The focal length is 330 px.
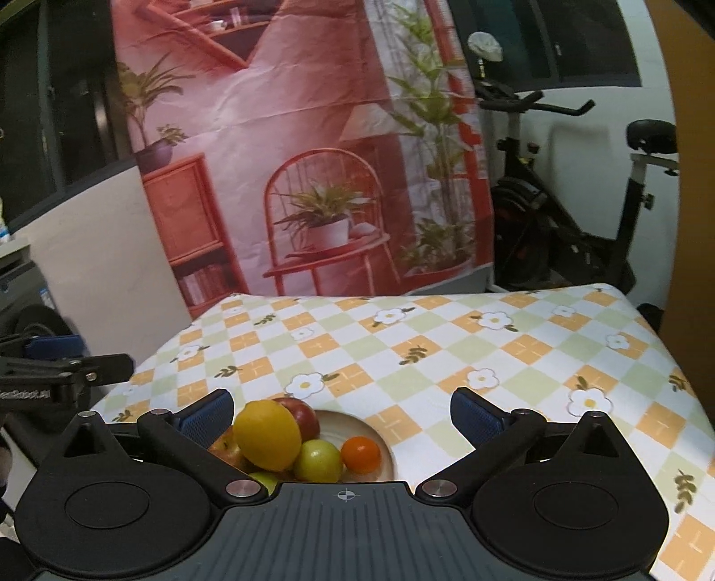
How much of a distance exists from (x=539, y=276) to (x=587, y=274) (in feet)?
0.99

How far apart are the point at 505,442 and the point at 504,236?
1.51m

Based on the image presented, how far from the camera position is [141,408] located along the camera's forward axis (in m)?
0.47

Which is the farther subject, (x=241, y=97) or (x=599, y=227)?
(x=599, y=227)

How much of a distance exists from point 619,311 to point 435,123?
98.3cm

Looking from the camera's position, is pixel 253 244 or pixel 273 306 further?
pixel 253 244

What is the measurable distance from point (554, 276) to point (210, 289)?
1380mm

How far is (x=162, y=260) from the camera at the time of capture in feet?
3.99

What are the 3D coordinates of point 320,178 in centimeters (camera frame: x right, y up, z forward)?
(-7.1, 43.5, 102.8)

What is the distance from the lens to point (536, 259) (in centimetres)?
124.7

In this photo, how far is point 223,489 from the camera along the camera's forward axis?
5.6 cm

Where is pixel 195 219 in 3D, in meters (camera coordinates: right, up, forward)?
(-0.452, 0.287, 0.931)

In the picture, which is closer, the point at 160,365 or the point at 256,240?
the point at 160,365

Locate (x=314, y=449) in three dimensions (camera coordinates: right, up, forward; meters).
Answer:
(-0.025, -0.125, 0.285)

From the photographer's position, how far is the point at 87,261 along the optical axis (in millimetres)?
1081

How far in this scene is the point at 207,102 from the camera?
0.81 meters

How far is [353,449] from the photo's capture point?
28.7 cm

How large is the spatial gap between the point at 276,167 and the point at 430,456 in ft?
3.08

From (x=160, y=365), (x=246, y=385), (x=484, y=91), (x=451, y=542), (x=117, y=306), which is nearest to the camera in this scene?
(x=451, y=542)

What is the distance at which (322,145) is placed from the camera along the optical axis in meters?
0.99

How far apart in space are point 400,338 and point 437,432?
0.669 ft

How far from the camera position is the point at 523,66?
4.009 ft

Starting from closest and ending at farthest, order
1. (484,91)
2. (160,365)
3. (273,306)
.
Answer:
(160,365), (273,306), (484,91)
